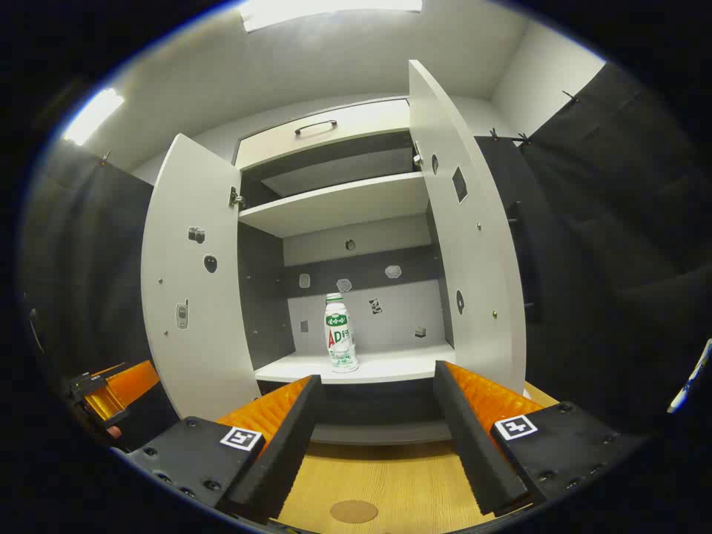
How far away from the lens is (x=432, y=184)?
368 mm

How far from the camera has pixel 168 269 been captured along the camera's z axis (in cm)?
28.3

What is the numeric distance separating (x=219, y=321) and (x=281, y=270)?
32.9 centimetres

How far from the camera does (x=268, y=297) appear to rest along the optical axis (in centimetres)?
59.7

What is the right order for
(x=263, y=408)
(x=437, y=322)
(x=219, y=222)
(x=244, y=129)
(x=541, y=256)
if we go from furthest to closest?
(x=244, y=129) → (x=541, y=256) → (x=437, y=322) → (x=219, y=222) → (x=263, y=408)

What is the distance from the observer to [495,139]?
87.4cm

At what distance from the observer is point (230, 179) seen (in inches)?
18.32

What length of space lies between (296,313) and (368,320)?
222 millimetres

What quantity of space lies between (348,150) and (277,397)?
22.71 inches

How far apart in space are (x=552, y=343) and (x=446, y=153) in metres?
0.967

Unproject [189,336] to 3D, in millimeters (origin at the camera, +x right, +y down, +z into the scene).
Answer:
(-273, 124, 299)

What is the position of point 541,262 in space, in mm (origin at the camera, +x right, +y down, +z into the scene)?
(750, -25, 743)

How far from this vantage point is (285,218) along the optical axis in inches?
22.22

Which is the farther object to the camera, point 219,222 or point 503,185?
point 503,185

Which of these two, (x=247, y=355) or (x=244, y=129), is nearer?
(x=247, y=355)

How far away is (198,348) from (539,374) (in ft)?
3.827

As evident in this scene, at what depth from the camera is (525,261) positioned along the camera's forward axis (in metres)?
0.770

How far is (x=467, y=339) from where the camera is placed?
294 mm

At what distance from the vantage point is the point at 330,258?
695 millimetres

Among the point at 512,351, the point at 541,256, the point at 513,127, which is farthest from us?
the point at 513,127

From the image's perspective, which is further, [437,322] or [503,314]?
[437,322]

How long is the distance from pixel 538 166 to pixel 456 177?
0.990 meters

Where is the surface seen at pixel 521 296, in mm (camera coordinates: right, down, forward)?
(138, 27, 161)
